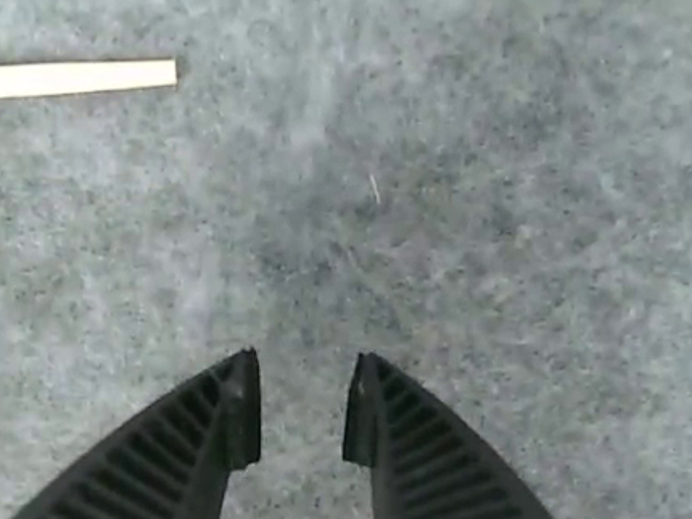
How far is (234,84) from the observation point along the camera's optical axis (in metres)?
0.141

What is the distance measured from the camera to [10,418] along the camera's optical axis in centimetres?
14.2

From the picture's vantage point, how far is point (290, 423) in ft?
0.475

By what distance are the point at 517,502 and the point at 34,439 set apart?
0.097m

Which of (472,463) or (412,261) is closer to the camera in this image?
(472,463)

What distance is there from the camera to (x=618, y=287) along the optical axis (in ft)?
0.482

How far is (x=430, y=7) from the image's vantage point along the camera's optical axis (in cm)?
14.2

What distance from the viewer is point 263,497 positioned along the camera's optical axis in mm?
145

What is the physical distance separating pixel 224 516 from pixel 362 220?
2.59 inches

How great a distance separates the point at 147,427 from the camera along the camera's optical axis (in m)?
0.107

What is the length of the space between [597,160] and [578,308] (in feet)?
0.097

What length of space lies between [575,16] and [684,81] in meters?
0.025

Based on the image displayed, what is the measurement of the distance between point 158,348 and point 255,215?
0.108ft

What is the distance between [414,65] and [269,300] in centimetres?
5.4

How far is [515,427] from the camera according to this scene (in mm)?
148

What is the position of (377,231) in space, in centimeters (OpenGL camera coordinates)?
(0.6, 0.6, -14.3)

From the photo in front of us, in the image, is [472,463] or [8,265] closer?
[472,463]

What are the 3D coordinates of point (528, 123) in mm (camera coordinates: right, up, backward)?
(36, 27, -144)

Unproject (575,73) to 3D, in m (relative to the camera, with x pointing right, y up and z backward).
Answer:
(0.045, 0.036, -0.144)

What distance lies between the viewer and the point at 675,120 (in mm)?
146
